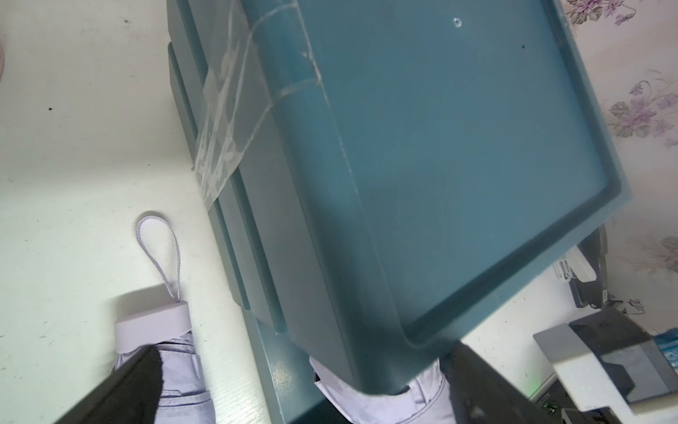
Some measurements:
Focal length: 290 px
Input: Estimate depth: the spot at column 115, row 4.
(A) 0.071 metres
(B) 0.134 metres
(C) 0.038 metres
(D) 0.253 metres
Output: D
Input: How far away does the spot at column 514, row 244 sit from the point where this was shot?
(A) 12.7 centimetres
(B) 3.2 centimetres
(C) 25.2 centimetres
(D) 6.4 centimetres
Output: A
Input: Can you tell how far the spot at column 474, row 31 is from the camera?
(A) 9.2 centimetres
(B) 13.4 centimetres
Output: B
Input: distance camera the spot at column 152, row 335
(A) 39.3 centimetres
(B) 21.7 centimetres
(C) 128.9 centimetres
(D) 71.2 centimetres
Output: B
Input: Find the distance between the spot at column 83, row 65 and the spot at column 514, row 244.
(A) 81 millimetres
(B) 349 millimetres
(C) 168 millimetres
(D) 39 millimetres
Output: B
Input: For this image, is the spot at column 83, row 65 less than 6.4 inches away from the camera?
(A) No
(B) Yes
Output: A
